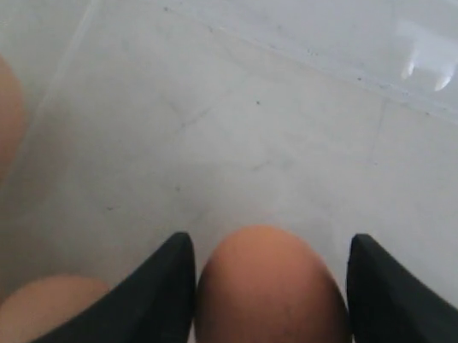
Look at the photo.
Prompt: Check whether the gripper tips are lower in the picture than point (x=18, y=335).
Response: no

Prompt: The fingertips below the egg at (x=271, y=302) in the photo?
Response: no

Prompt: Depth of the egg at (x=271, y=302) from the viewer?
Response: 10.2 cm

